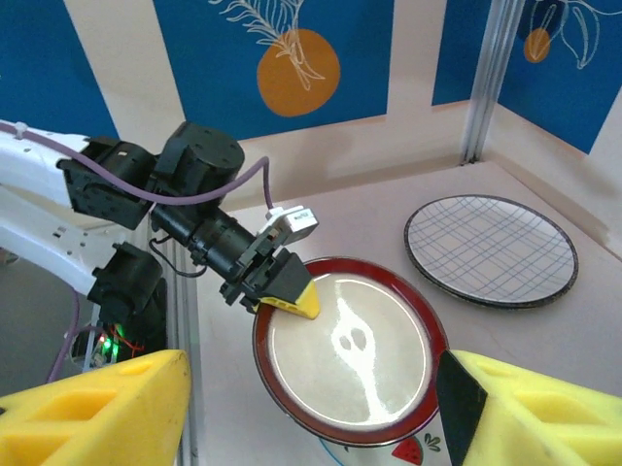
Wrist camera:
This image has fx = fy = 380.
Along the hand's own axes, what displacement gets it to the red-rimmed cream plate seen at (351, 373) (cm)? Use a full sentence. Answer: The TCP reaches the red-rimmed cream plate seen at (351, 373) after a tool-frame translation of 3.8 cm right, 21.7 cm down and 20.2 cm forward.
